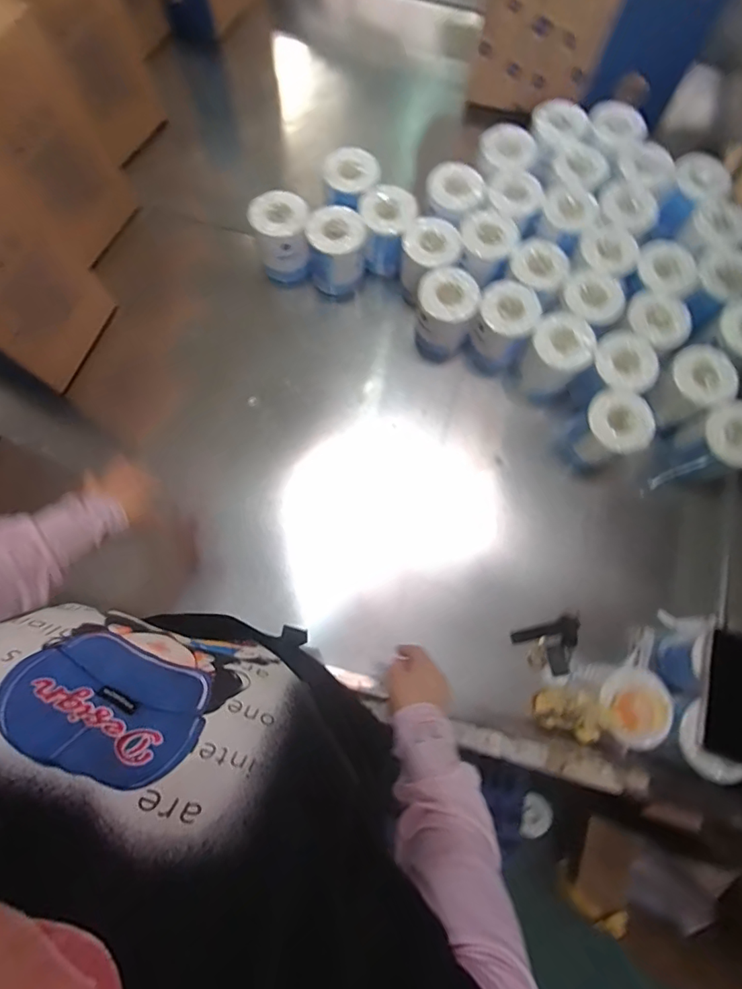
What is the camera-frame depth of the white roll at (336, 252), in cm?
89.3
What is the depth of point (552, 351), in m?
0.789
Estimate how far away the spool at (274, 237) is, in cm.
89.3
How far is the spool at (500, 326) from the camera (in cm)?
84.9
